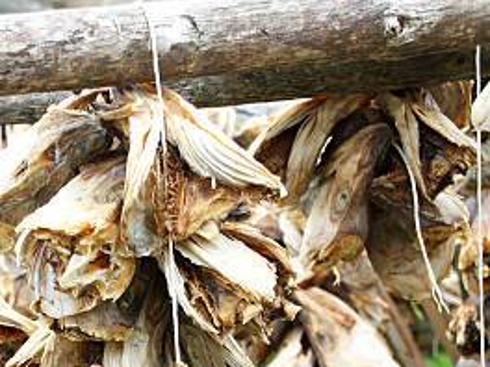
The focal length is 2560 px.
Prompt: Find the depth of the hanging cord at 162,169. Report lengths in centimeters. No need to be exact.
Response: about 247 cm

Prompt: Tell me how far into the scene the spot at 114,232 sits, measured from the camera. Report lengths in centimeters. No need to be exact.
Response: about 248 cm

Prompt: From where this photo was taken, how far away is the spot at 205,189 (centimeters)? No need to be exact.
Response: about 250 cm

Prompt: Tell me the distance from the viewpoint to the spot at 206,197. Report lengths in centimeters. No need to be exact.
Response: about 250 cm

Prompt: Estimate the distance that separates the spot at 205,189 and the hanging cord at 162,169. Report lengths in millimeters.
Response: about 56 mm

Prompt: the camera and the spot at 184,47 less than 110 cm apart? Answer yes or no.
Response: no

